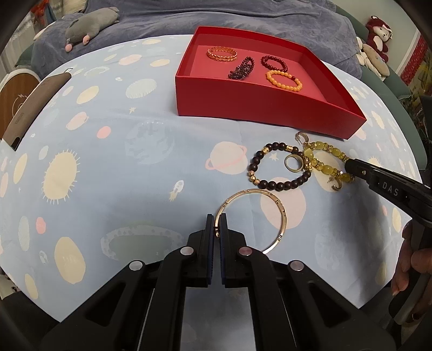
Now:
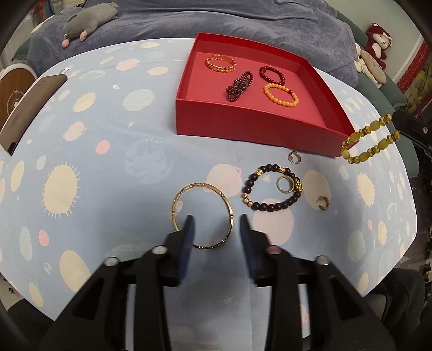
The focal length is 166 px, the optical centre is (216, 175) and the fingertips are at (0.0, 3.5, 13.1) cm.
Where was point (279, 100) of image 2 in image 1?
[282, 84]
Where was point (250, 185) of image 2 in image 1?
[256, 163]
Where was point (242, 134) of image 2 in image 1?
[246, 113]
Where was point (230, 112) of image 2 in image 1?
[232, 88]
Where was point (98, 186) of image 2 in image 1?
[97, 169]
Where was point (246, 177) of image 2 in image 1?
[251, 155]
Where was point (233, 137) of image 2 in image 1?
[237, 116]
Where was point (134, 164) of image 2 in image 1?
[135, 146]
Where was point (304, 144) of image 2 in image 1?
[310, 124]
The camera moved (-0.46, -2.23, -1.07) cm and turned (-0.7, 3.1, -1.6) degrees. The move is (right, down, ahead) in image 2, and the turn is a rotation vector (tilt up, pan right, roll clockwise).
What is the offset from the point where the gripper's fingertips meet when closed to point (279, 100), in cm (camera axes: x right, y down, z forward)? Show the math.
Match in image 1: (282, 84)
Lens distortion: too large to triangulate
Estimated depth: about 23.2 cm
Right of the camera: about 9.9 cm
Down from the camera: about -12.0 cm
From the fingertips = (right, down, depth) - fingertips = (9.9, -12.0, 23.2) - (0.0, 3.5, 13.1) = (9.9, -15.5, 10.1) cm
Would the fingertips close on that exact spot? no
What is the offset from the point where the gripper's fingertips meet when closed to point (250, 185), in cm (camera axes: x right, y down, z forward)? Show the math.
Match in image 1: (256, 163)
Lens distortion: small
Without the rotation = (256, 163) rotated by (0.7, -3.1, 1.6) degrees = (247, 162)
Parallax in y = 162 - 185 = -23 px
Pixels from centre = 162 - 175 = -13 px
Depth = (focal length * move down - pixels from centre * move ahead) / parallax = (166 * (-2.23) - (-13) * (-1.07)) / (-23) = (-370.18 - 13.91) / (-23) = -384.09 / (-23) = 16.7 cm
Right of the camera = (x - centre x) * depth / focal length = (250 - 216) * 16.7 / 166 = 3.4 cm
Down from the camera = (y - centre y) * depth / focal length = (185 - 175) * 16.7 / 166 = 1.0 cm
From the fingertips = (right, down, depth) - fingertips = (3.4, 1.0, 16.7) - (0.0, 3.5, 13.1) = (3.4, -2.5, 3.6) cm
Would the fingertips close on that exact spot? no
